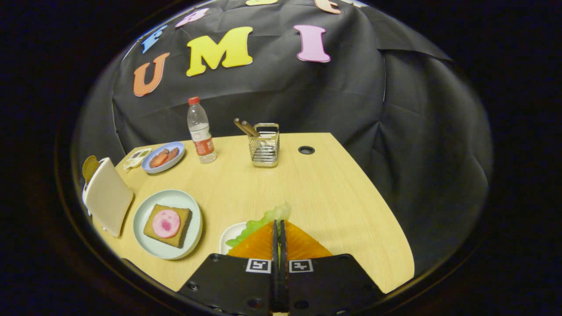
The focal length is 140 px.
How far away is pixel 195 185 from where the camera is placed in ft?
1.037

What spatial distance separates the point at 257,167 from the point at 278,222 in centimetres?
27.3

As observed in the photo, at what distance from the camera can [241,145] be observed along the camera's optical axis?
0.522 meters

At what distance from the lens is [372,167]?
75.1cm

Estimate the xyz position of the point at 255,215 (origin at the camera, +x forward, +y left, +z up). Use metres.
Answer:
(0.255, 0.058, -0.122)

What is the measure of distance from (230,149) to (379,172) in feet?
2.569

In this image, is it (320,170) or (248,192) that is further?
(320,170)

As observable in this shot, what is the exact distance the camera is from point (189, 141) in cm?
55.5

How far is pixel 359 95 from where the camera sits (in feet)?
1.934

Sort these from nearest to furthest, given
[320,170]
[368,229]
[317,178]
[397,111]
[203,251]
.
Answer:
[203,251]
[368,229]
[317,178]
[320,170]
[397,111]

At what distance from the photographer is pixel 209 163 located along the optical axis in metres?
0.410

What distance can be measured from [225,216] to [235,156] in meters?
0.254

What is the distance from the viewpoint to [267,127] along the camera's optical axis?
70.4cm

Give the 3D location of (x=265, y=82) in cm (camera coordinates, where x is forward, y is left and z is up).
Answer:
(55.4, 9.1, 42.0)

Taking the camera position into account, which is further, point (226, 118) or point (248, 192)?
point (226, 118)

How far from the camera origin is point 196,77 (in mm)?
466

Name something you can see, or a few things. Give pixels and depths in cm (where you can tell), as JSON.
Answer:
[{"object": "white tray", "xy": [228, 235], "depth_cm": 20.3}, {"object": "leafy greens", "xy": [263, 218]}, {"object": "pale plate", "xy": [145, 245]}, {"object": "bread", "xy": [167, 225]}, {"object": "toaster", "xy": [108, 197]}]

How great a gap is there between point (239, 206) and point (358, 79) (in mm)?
803
